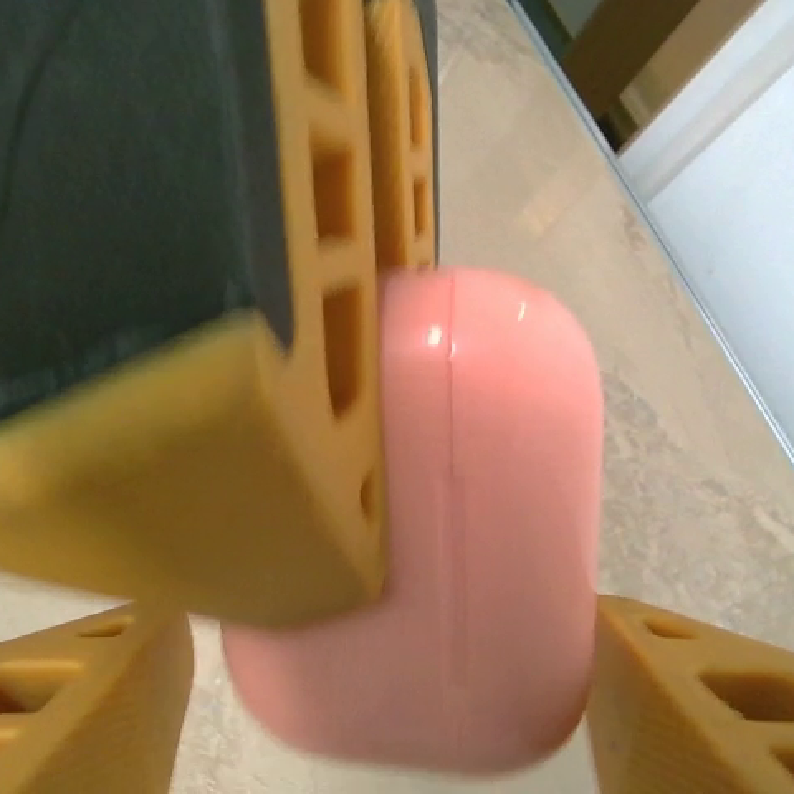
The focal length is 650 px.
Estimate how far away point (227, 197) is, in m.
0.034
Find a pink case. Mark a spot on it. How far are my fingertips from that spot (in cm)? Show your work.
Where the fingertips would meet: at (386, 628), depth ~ 9.4 cm
Pink case: at (460, 677), depth ~ 7.2 cm
Forward = object depth - fingertip depth = 7.2 - 9.4 = -2.2 cm
Right of the fingertips ~ 0.8 cm
Down from the fingertips ~ -0.2 cm
Total distance = sqrt(forward**2 + right**2 + down**2) = sqrt((-2.2)**2 + 0.8**2 + (-0.2)**2) = 2.3 cm
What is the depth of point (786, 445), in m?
0.533
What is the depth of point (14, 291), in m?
0.037
